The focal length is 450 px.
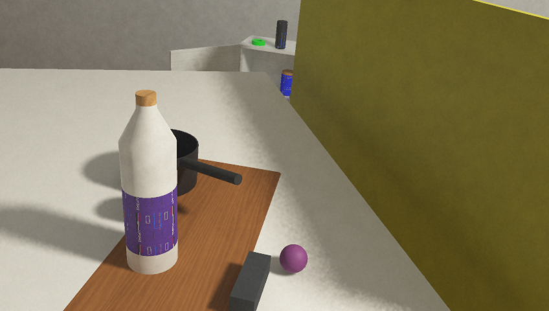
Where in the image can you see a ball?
(293,258)

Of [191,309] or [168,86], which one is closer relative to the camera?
[191,309]

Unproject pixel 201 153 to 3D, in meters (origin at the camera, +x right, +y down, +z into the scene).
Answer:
(-0.193, -0.004, 1.180)

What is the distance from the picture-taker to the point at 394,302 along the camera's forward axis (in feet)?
2.483

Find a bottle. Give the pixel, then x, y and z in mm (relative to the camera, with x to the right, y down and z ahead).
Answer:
(149, 188), at (-193, 50, 688)

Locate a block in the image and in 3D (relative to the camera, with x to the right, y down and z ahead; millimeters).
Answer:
(250, 282), at (-39, 204, 714)

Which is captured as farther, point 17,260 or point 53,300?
point 17,260

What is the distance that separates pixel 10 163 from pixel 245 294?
0.706 metres

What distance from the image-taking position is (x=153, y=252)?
745 millimetres

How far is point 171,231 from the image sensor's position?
2.469 feet

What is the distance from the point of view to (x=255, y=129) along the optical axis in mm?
1351

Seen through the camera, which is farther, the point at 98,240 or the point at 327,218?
the point at 327,218

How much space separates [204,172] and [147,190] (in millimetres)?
218

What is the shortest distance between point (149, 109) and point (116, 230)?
0.316m

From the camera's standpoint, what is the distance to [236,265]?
0.803m

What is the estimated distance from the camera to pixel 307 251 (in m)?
0.857

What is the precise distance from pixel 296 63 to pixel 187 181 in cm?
105.6

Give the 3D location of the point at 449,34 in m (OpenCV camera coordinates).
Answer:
(0.363, -0.251, 0.924)

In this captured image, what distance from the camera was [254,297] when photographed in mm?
688

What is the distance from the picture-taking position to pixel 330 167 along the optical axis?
3.860ft
